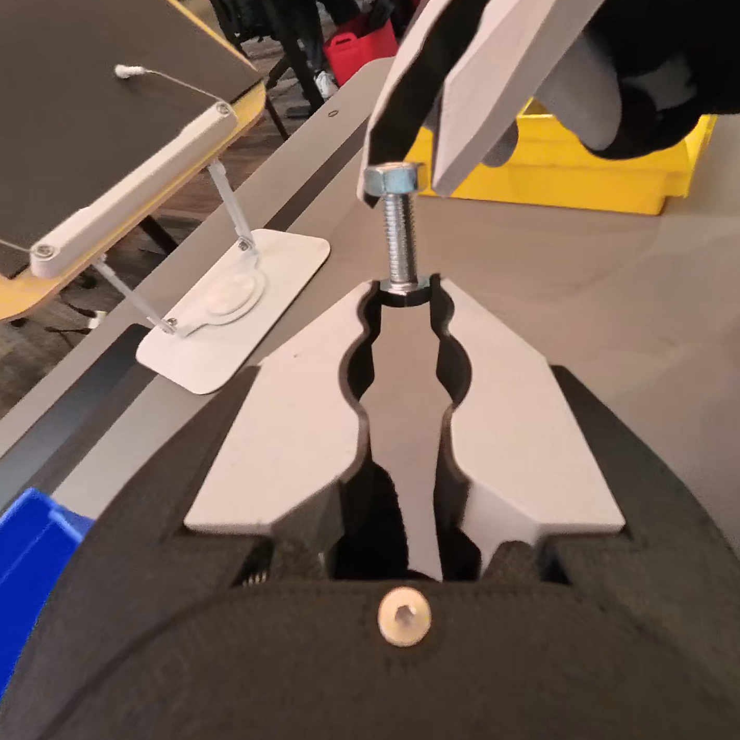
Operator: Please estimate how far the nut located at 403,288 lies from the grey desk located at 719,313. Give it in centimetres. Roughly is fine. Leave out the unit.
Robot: 29
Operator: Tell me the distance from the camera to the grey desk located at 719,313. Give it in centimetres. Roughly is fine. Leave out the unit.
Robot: 28
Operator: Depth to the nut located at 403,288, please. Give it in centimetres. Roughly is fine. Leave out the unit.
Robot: 13
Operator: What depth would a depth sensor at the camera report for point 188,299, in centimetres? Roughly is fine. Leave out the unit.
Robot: 54
